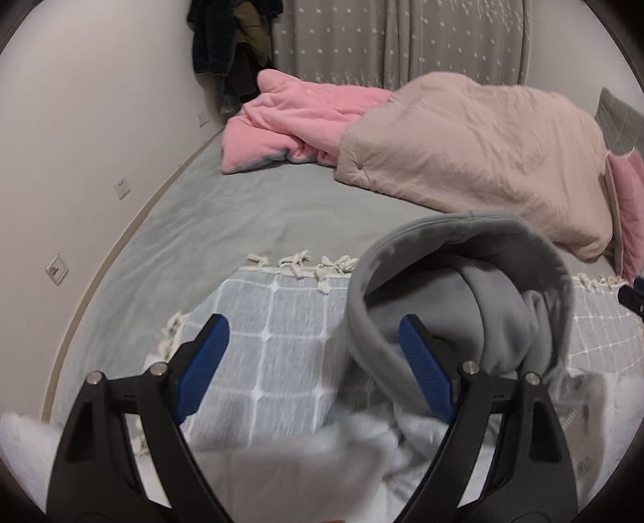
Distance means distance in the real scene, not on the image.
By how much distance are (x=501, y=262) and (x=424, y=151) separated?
1.024ft

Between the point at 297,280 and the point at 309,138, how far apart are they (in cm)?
36.5

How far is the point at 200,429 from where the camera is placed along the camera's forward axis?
0.635ft

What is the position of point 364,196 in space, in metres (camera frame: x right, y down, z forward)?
(0.100, -0.111, 0.469)

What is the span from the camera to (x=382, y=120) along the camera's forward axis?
493mm

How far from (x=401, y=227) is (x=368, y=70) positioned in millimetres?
1876

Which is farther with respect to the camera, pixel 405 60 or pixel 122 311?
pixel 405 60

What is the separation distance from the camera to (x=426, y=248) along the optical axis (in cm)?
18.7

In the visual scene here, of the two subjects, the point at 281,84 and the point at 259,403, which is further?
the point at 281,84

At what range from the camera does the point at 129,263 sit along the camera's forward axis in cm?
34.8

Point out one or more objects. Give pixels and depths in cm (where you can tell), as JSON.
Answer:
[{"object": "pink blanket", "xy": [293, 120], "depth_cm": 54.0}, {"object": "beige duvet", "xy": [475, 153], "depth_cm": 40.9}, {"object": "pink pillow", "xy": [628, 209]}, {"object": "checked throw", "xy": [278, 342], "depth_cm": 27.1}, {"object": "grey hoodie", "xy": [462, 290], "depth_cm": 19.2}, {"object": "grey bed sheet", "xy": [241, 213], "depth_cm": 43.8}]

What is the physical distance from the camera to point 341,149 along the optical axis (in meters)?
0.493

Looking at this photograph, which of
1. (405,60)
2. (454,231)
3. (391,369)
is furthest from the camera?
(405,60)

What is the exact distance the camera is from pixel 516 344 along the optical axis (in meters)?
0.160

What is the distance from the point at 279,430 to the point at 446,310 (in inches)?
7.70

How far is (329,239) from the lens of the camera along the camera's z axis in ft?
1.271

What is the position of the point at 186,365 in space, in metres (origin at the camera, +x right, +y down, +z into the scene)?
(-0.043, 0.038, 0.070)

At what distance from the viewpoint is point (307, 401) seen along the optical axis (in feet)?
0.730
